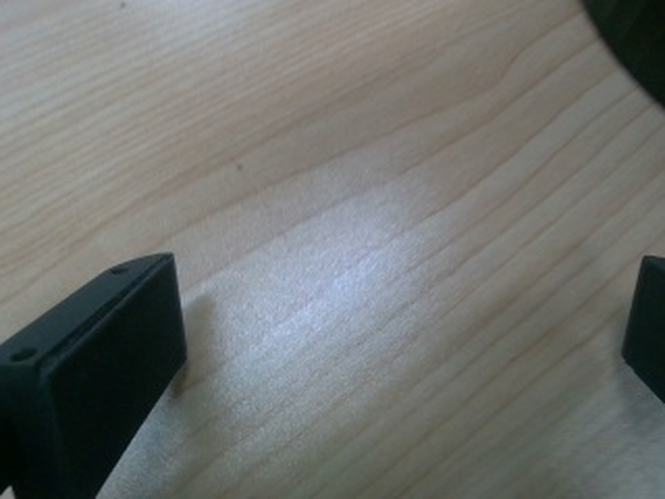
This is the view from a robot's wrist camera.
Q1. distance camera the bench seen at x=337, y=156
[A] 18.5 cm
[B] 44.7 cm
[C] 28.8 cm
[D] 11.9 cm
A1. [D] 11.9 cm

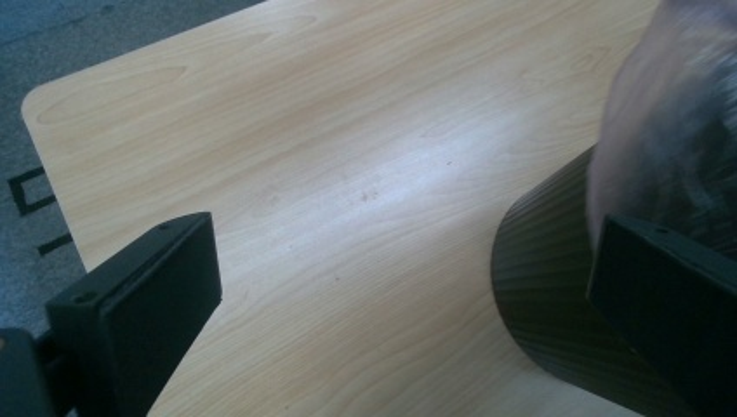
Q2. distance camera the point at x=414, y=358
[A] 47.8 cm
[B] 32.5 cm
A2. [B] 32.5 cm

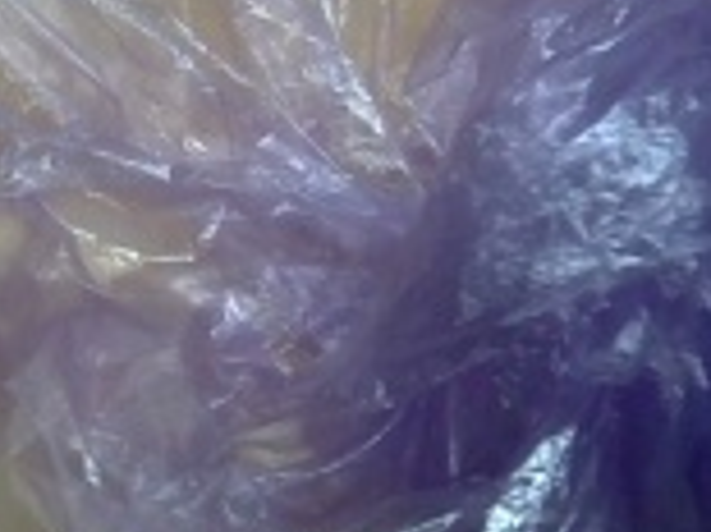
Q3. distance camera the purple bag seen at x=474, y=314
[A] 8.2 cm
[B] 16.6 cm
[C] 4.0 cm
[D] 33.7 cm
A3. [A] 8.2 cm

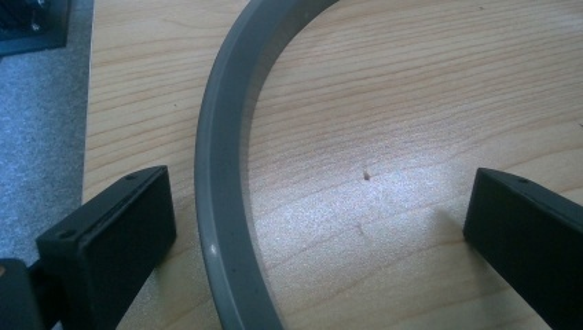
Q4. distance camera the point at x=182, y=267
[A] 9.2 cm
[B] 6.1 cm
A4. [A] 9.2 cm

